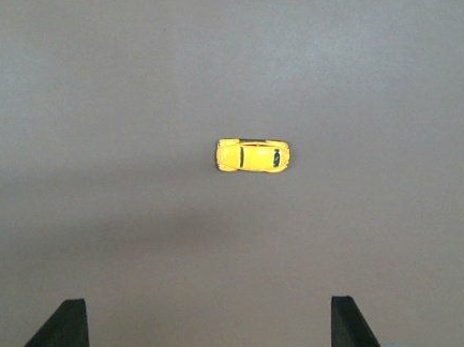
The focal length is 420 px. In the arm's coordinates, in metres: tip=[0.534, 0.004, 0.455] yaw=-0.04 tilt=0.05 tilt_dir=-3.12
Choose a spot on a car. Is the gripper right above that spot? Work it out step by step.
Car: pixel (251, 155)
Going straight down, the gripper lands at: (242, 158)
Gap right in the picture ~ 0.012 m
Gap up in the picture ~ 0.002 m
Picture right, in the arm's axes = (cos(yaw), sin(yaw)) = (cos(-0.04), sin(-0.04)) = (0.999, -0.040)
Picture up, in the arm's axes = (-sin(yaw), cos(yaw)) = (0.040, 0.999)
Move = gap right * picture right + gap up * picture up = 0.012 * (0.999, -0.040) + 0.002 * (0.040, 0.999) = (0.012, 0.002) m
New position = tip + move = (0.534, 0.004) + (0.012, 0.002) = (0.546, 0.006) m
Length of the move = sqrt(0.012**2 + 0.002**2) = 0.012 m
Lined up (within 0.02 m)? 0.012 < 0.02, so yes
